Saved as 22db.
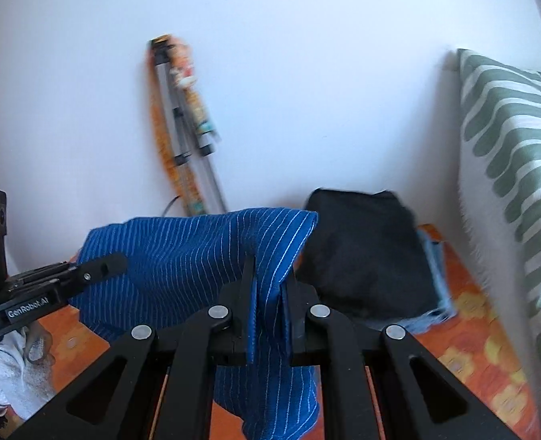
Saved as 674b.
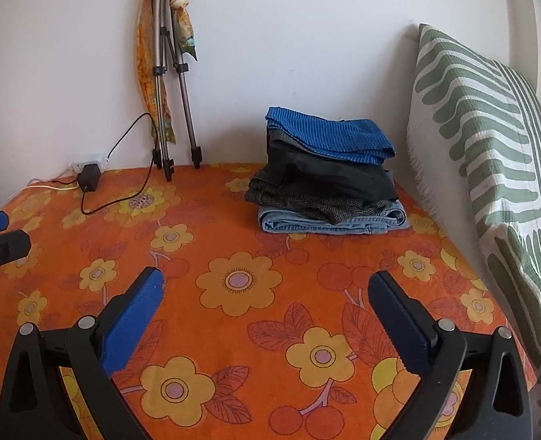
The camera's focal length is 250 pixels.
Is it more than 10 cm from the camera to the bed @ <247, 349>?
Yes.

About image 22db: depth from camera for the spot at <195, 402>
Around 4.4 cm.

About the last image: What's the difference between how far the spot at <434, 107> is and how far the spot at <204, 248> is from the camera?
Approximately 6.5 cm.

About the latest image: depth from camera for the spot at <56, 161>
54.3 cm from the camera.

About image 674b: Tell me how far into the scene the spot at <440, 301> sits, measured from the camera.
Maybe 26.0 cm.

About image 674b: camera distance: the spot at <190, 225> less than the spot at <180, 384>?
No.

